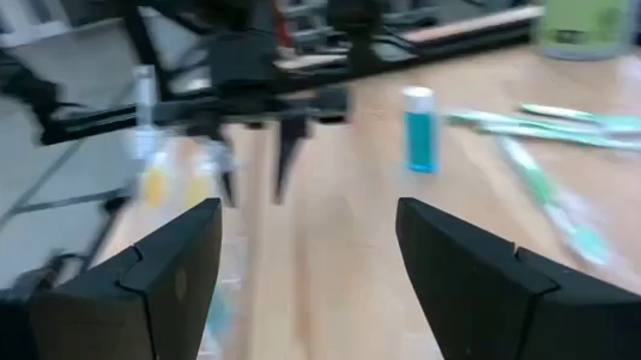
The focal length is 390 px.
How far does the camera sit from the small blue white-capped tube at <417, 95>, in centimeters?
Around 38.3 cm.

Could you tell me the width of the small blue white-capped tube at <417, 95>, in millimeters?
Around 29 mm.

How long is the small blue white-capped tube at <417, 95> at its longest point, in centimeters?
Around 9.1 cm.

